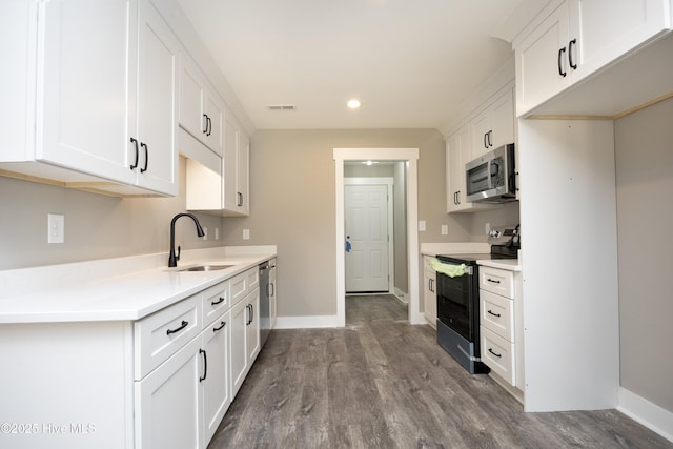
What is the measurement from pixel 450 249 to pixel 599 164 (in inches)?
73.6

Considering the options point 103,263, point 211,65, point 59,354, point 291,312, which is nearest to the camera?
point 59,354

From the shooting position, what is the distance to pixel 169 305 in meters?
1.09

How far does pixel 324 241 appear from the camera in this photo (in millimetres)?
3557

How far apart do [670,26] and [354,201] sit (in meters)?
4.55

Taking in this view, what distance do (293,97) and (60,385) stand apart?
2.54 meters

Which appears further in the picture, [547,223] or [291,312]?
[291,312]

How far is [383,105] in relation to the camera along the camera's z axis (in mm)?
2975

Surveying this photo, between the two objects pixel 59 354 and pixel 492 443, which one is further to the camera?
pixel 492 443

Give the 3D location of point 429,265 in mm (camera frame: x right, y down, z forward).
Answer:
(1054, 465, 3367)

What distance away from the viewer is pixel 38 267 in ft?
3.87

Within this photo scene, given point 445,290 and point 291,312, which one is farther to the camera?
point 291,312

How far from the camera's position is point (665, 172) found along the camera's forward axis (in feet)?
5.22

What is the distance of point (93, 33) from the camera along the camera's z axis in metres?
1.06

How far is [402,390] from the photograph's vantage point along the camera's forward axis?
208 cm

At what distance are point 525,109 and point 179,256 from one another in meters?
2.55

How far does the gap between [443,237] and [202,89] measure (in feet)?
9.58

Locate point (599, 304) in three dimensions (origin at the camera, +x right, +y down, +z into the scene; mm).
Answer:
(1616, 490, 1823)

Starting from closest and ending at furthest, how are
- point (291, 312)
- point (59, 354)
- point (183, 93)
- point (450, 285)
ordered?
point (59, 354) < point (183, 93) < point (450, 285) < point (291, 312)

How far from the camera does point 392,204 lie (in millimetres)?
5477

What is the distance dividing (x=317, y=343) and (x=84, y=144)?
2548 millimetres

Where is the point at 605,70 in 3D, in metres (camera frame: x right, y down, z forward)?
(1.18, -0.67, 1.30)

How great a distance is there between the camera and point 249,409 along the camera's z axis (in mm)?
1848
